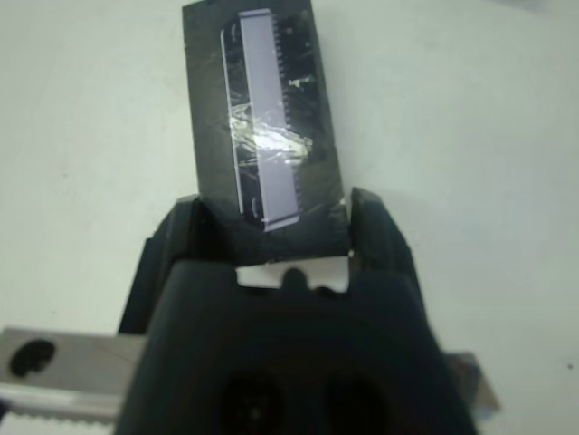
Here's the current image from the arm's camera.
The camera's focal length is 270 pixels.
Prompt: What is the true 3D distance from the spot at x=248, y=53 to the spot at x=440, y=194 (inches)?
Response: 4.0 in

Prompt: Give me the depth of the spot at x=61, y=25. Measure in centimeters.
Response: 15.6 cm

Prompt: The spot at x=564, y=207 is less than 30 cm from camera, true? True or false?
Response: true

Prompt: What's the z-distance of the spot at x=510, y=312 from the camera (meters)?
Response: 0.113 m

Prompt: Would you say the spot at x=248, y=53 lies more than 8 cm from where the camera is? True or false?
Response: true

